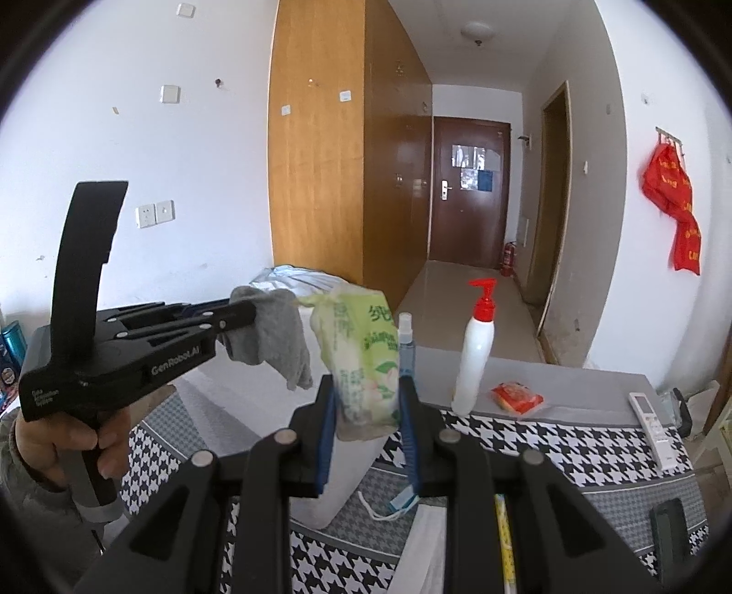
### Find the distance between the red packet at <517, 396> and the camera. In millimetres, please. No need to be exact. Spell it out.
Three hundred seventy-two millimetres.

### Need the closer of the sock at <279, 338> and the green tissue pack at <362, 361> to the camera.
The green tissue pack.

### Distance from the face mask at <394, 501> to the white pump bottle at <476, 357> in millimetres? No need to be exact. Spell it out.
Two hundred millimetres.

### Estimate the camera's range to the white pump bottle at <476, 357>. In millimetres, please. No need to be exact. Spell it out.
Three hundred thirty-three millimetres.

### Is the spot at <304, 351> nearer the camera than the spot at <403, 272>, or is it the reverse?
The spot at <304, 351>.

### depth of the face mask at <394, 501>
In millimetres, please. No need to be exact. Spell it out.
Two hundred forty-four millimetres.

